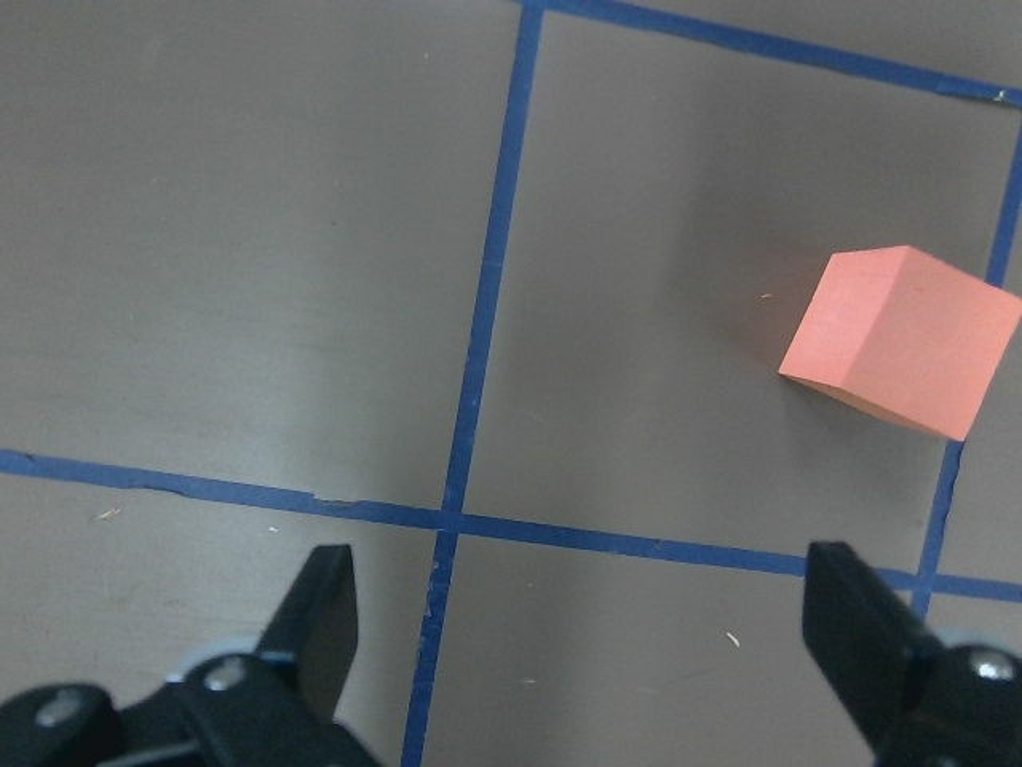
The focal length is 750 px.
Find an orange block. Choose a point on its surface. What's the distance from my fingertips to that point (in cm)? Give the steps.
Where the fingertips would meet: pixel (577, 562), depth ≈ 15.9 cm
Orange block: pixel (898, 339), depth ≈ 29.7 cm
Forward = object depth - fingertip depth = 29.7 - 15.9 = 13.8 cm
Right of the fingertips ≈ 13.7 cm
Down from the fingertips ≈ -5.5 cm
Straight-line distance = √(forward² + right² + down²) = √(13.8² + 13.7² + (-5.5)²) = 20.2 cm
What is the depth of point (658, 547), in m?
0.359
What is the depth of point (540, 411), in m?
0.347
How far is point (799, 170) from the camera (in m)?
0.346
